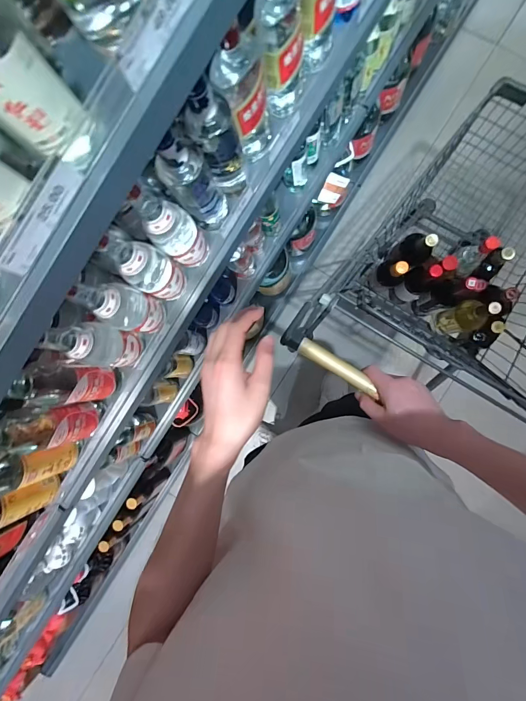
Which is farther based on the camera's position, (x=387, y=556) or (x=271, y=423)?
(x=271, y=423)

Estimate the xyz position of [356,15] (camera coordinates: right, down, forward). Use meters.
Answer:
(0.164, -0.591, 0.601)

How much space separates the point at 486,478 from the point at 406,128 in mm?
1425

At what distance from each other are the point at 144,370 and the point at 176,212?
0.981 feet

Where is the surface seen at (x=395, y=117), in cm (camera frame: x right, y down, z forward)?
(50.0, -88.1, 128.8)

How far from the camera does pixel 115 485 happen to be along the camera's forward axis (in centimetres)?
98.8

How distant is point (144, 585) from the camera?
1.234ft

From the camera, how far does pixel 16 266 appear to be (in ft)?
0.98

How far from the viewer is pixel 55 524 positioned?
0.68 metres

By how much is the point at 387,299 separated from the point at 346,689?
980mm

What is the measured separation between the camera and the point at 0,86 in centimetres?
22.7

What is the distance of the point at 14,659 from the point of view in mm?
989

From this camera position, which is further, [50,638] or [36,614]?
[50,638]

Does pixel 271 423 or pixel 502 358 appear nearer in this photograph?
pixel 502 358

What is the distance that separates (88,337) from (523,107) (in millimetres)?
1050

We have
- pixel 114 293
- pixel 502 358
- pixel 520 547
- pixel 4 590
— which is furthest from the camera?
pixel 502 358

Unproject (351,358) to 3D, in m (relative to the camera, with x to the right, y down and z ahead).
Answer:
(0.377, 0.034, 1.446)

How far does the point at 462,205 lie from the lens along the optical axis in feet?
3.34

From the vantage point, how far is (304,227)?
1108 millimetres

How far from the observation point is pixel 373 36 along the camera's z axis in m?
0.79

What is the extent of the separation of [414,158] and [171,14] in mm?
1355

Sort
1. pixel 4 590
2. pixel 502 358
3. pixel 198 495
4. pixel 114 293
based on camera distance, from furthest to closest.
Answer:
pixel 502 358 > pixel 4 590 > pixel 114 293 > pixel 198 495

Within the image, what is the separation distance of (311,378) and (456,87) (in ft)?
4.23
